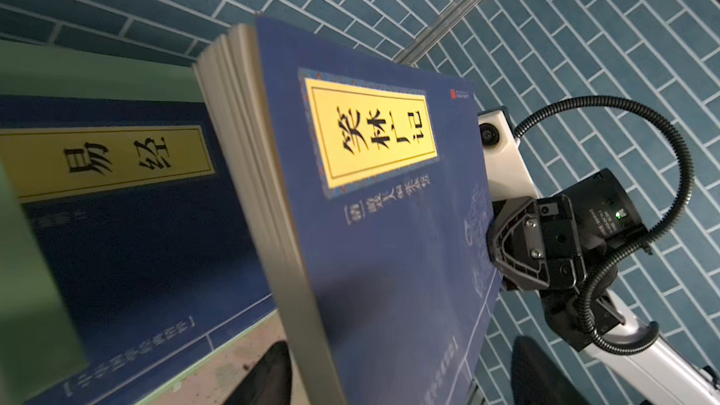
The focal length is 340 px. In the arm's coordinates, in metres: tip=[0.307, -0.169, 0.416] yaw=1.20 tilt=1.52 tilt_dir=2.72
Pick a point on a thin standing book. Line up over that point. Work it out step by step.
Thin standing book: at (389, 243)
Where the gripper would land: (381, 363)
Gap right in the image ≈ -0.008 m, ignoring height (the point only appears right of the landing spot because of the viewpoint)
Gap up in the image ≈ 0.030 m
Image right, in the arm's axes = (cos(yaw), sin(yaw)) = (cos(1.20), sin(1.20)) = (0.362, 0.932)
Image up, in the arm's axes = (-sin(yaw), cos(yaw)) = (-0.932, 0.362)
Move = gap right × image right + gap up × image up = -0.008 × (0.362, 0.932) + 0.030 × (-0.932, 0.362) = (-0.031, 0.003) m
New position = tip + move = (0.307, -0.169) + (-0.031, 0.003) = (0.276, -0.166) m
Distance to move = √((-0.031)² + 0.003²) = 0.031 m
Lined up to begin with (within 0.02 m)? 0.031 ≥ 0.02, so no
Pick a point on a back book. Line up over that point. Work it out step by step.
Back book: at (125, 216)
Where the gripper would land: (381, 363)
Gap right in the image ≈ -0.076 m
Gap up in the image ≈ 0.071 m
Image right, in the arm's axes = (cos(yaw), sin(yaw)) = (cos(1.20), sin(1.20)) = (0.362, 0.932)
Image up, in the arm's axes = (-sin(yaw), cos(yaw)) = (-0.932, 0.362)
Move = gap right × image right + gap up × image up = -0.076 × (0.362, 0.932) + 0.071 × (-0.932, 0.362) = (-0.094, -0.045) m
New position = tip + move = (0.307, -0.169) + (-0.094, -0.045) = (0.213, -0.214) m
Distance to move = √((-0.094)² + (-0.045)²) = 0.104 m
Lined up to begin with (within 0.02 m)? 0.104 ≥ 0.02, so no
